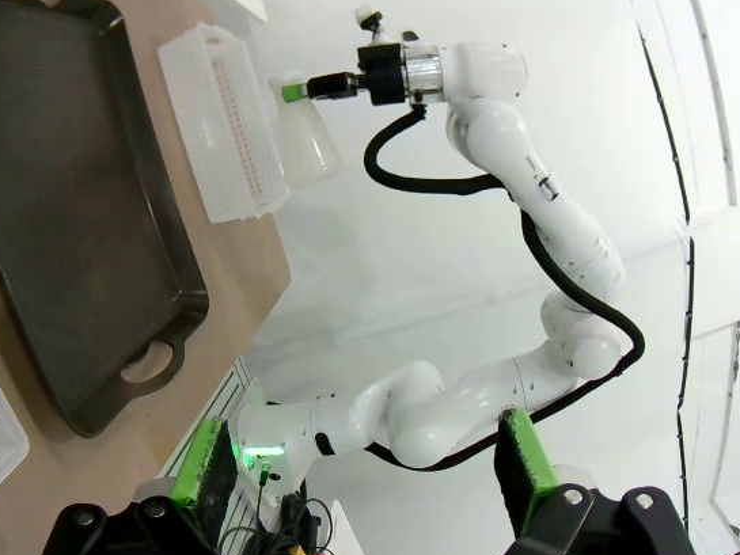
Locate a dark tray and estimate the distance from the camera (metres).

(49, 189), 0.4 metres

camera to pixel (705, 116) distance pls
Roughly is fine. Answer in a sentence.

Seen from the camera, pixel (705, 116) lies at a depth of 1.4 metres.

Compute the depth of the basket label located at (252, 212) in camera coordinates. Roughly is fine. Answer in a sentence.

There isn't a basket label in this view.

